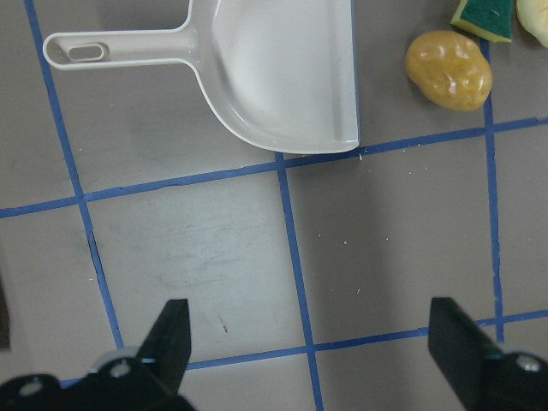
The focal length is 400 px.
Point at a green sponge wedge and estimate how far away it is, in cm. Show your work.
Position in the image: (485, 19)
Opposite edges: (451, 20), (511, 20)
Apparent span = 511 - 451 = 60 px
Real span: about 5.8 cm
Distance = focal length * real span / apparent span = 400 * 5.8 / 60 = 38.7 cm
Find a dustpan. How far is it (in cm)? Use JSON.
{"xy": [271, 62], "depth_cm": 43.6}
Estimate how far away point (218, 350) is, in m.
0.513
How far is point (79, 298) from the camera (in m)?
0.499
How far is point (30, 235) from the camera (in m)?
0.482
